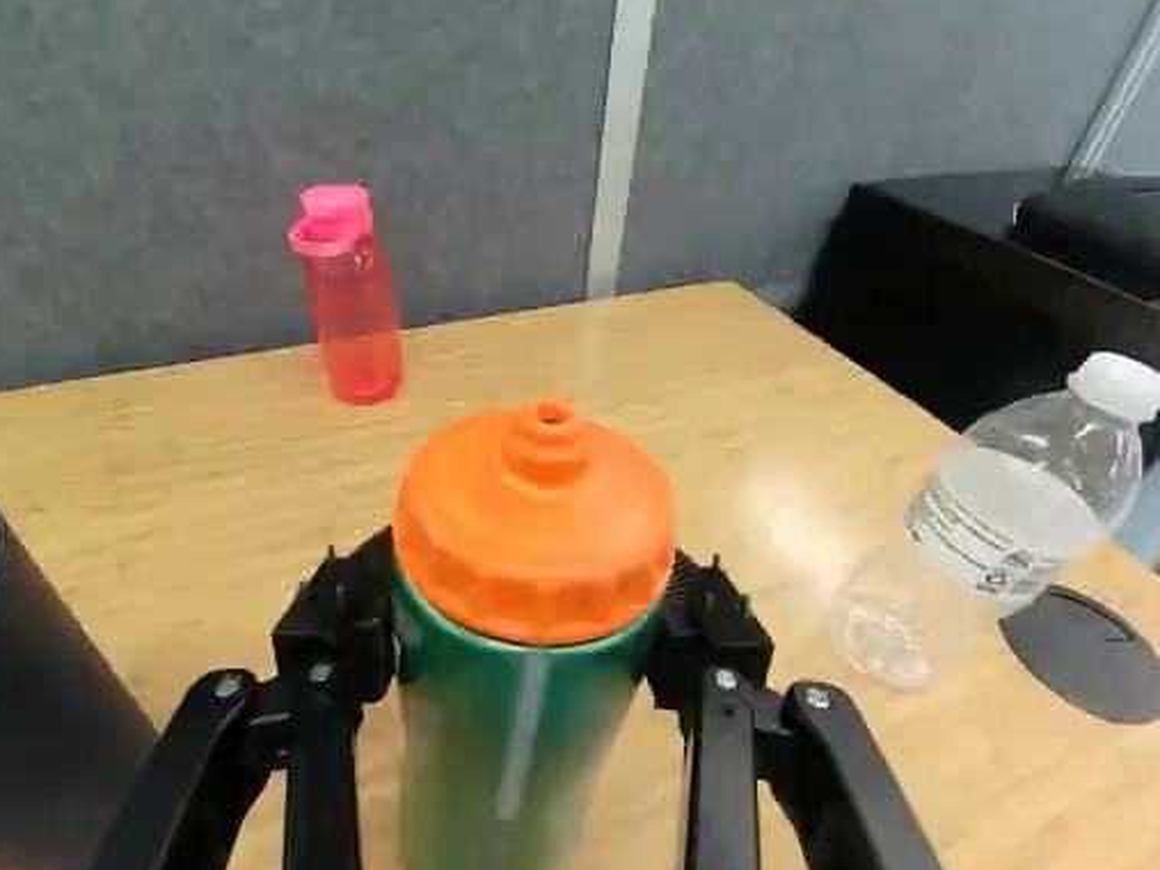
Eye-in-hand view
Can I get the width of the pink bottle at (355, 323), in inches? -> 2.5
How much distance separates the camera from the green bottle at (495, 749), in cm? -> 13.7
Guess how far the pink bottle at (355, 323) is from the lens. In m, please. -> 0.424
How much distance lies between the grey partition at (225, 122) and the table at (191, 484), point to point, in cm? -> 29.7
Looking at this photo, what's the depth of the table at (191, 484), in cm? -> 41.1
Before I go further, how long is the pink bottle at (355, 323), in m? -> 0.175
